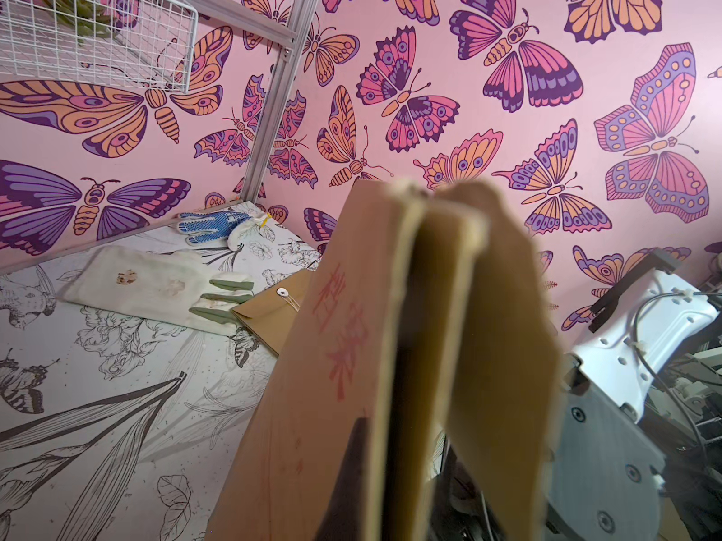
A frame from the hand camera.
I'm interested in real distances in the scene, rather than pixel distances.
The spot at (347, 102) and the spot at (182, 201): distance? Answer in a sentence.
The spot at (182, 201) lies at a distance from the spot at (347, 102) of about 17.4 inches.
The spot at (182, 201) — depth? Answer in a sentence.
The range from the camera to the spot at (182, 201) is 28.4 inches.
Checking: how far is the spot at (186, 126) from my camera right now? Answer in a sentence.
The distance between the lens and the spot at (186, 126) is 24.4 inches.
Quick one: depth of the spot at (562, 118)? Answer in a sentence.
In camera coordinates, the spot at (562, 118) has a depth of 22.9 inches.
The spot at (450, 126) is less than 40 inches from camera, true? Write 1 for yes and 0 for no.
1
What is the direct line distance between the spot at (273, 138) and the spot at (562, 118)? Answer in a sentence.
The spot at (273, 138) and the spot at (562, 118) sit about 27.0 inches from each other.
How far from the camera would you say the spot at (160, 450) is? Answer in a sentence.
Relative to the camera, the spot at (160, 450) sits at a depth of 15.4 inches.
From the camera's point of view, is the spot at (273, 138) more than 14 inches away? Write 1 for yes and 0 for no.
1
